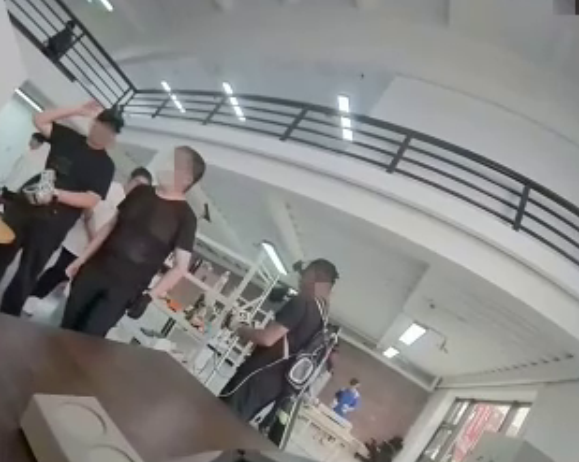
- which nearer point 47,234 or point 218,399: point 218,399
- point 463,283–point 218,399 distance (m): 2.24
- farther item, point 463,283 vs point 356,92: point 356,92
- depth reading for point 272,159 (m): 2.99
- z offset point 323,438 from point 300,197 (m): 1.53
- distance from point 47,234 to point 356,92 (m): 5.11
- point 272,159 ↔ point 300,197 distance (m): 0.53
